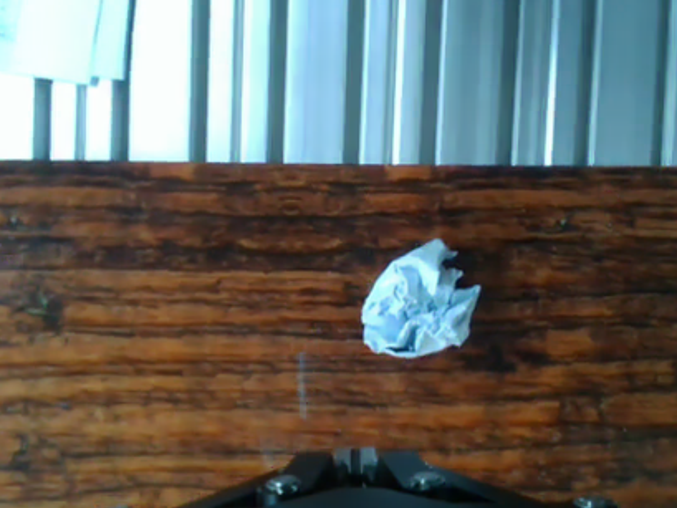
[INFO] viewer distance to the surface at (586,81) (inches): 15
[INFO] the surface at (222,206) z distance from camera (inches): 15
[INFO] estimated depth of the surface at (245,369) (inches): 16
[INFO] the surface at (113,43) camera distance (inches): 15
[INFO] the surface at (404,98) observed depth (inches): 15
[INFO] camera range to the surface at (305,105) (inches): 15
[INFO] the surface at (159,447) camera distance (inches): 16
